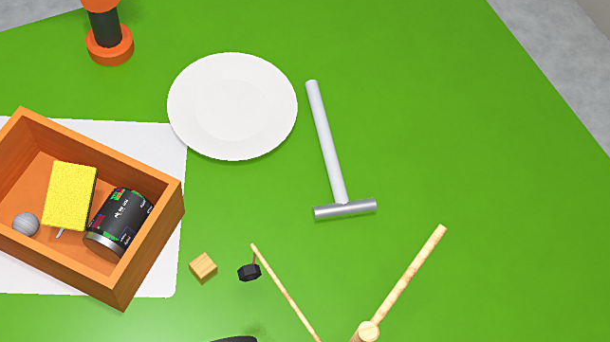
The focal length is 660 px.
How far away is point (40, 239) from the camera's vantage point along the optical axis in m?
1.075

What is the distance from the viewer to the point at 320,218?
3.712 ft

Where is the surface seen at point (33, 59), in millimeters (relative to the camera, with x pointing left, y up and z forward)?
(523, 216, 1250)

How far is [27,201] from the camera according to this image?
1105 millimetres

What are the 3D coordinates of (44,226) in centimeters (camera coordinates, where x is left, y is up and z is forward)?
(44.0, -9.4, 108.6)

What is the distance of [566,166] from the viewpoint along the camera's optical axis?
49.54 inches

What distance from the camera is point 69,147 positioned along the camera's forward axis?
1077 mm

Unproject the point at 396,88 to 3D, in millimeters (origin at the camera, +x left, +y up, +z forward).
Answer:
(-179, 162, 1305)

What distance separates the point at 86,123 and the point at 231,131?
267 mm

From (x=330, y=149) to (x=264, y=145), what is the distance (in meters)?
0.121

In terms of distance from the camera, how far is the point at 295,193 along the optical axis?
1170 mm

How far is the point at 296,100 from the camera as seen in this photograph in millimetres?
1240

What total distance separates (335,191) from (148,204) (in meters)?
0.325

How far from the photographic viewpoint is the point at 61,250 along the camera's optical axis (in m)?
1.070

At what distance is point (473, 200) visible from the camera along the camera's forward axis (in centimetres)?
120.2

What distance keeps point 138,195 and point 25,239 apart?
18.4cm

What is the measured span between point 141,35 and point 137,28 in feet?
0.065
